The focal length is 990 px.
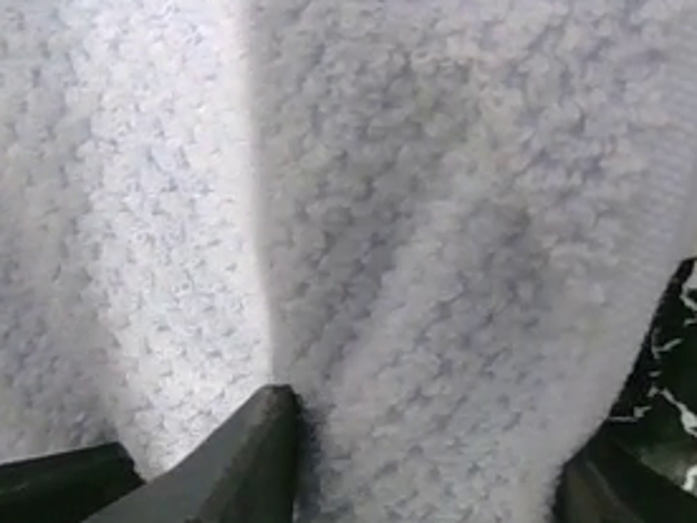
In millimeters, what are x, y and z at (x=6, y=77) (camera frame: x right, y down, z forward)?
(-47, -25, 141)

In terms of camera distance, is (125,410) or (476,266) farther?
(125,410)

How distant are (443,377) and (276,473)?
2.3 centimetres

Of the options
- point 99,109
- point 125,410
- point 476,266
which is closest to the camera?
point 476,266

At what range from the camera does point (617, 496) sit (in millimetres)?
98

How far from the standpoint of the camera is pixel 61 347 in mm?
161

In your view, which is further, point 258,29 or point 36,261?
point 36,261

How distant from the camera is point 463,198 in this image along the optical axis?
11.6 centimetres

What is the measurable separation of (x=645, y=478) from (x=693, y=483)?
0.05m

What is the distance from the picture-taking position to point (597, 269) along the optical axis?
112mm

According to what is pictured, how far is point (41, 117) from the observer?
0.466 feet

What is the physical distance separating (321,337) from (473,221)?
2.8 centimetres

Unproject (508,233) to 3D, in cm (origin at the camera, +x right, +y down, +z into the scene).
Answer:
(1.9, -0.3, 11.4)

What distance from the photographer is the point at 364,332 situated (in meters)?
0.13

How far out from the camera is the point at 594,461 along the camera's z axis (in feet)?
0.36

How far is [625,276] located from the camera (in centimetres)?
11.1

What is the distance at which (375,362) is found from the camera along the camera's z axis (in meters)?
0.13

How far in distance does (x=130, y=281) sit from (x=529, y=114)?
0.07m

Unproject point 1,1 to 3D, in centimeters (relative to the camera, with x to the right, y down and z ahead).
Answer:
(-4.6, -3.5, 13.6)

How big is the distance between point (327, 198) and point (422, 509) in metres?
0.04

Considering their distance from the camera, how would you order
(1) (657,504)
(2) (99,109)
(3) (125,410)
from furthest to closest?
(3) (125,410)
(2) (99,109)
(1) (657,504)

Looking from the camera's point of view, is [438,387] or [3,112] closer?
[438,387]

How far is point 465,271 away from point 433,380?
0.01 meters
